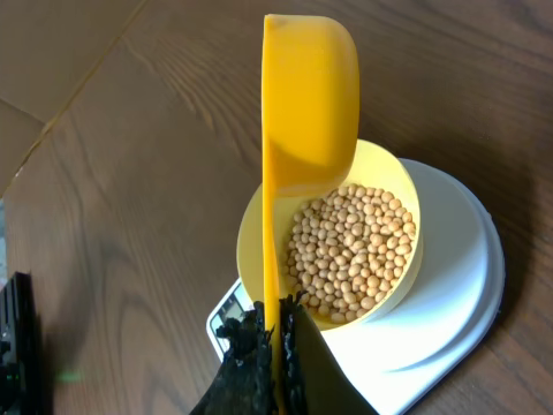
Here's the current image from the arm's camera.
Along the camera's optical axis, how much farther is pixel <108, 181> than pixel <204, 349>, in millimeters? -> Roughly 229 mm farther from the camera.
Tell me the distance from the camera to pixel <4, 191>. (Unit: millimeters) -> Approximately 860 mm.
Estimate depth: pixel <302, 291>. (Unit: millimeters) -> The depth is 246 mm.
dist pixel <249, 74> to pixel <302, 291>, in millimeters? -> Close to 317 mm.
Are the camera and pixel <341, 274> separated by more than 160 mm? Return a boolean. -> True
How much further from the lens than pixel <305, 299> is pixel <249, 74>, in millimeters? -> Depth difference is 224 mm.
